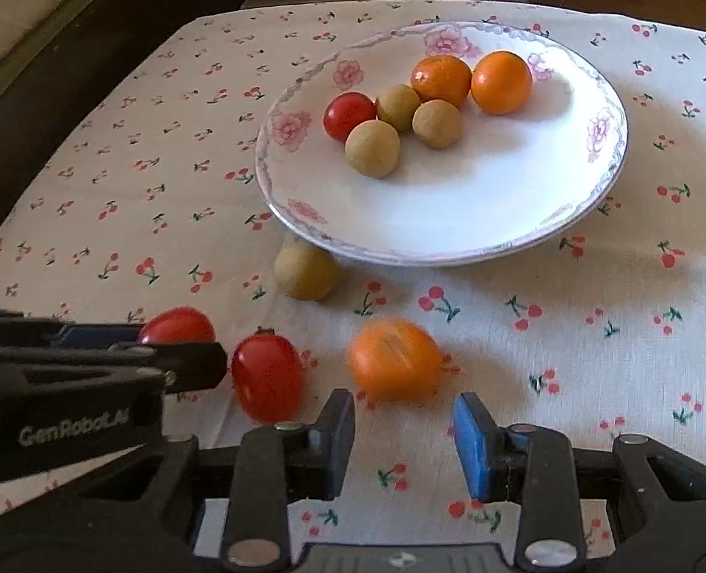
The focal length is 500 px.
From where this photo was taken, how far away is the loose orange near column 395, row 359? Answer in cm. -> 17.7
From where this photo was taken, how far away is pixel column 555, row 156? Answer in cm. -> 23.2
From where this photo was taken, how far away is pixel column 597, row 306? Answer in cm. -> 19.4
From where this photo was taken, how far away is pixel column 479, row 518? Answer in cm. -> 16.6
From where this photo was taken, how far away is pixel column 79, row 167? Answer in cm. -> 33.3
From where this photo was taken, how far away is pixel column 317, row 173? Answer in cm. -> 25.6
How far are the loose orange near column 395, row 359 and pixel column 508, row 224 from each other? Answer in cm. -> 8.5
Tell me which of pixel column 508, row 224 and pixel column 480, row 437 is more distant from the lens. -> pixel column 508, row 224
